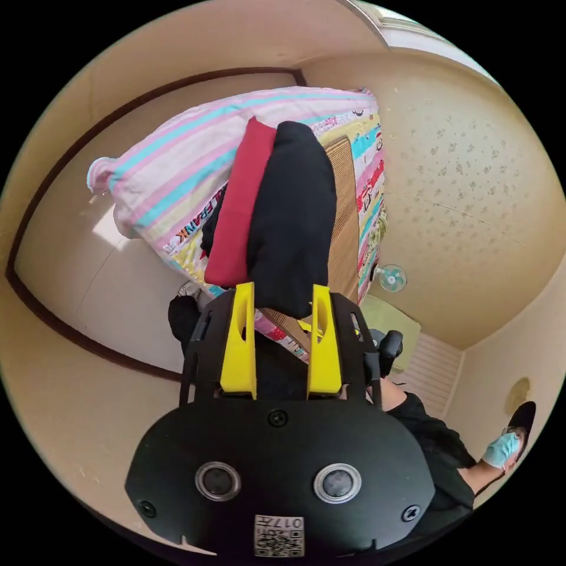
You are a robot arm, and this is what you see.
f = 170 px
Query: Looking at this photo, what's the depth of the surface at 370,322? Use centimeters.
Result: about 250.9cm
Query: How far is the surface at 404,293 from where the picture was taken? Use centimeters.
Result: about 214.0cm
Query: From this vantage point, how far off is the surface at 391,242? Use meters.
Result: about 1.655m
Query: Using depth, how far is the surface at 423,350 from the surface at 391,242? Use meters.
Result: about 2.246m
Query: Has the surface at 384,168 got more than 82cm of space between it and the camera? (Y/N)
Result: Y
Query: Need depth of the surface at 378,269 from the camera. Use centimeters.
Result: about 191.3cm
